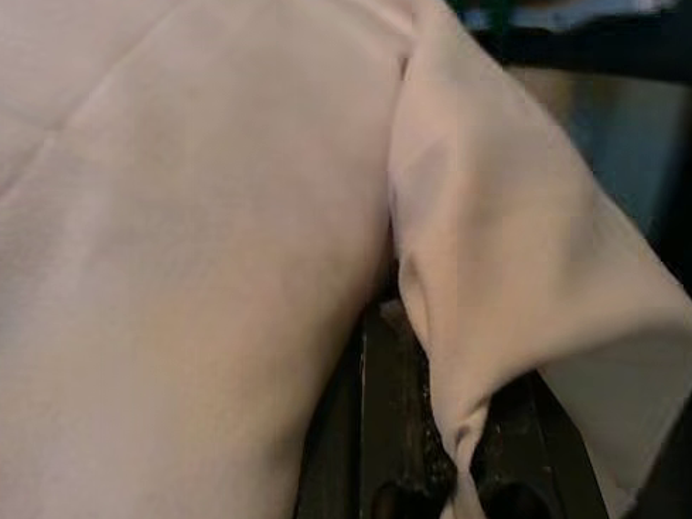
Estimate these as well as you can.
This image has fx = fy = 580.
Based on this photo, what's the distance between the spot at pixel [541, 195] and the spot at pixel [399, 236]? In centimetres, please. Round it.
2 cm
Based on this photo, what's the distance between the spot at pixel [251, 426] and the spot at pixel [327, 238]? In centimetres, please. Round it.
3 cm
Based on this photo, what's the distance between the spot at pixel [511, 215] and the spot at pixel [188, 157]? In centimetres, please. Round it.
5 cm
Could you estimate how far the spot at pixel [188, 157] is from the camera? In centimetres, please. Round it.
9 cm
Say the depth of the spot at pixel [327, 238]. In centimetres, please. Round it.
8 cm
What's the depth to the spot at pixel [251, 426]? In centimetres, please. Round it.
7 cm
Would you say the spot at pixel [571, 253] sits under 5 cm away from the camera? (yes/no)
No
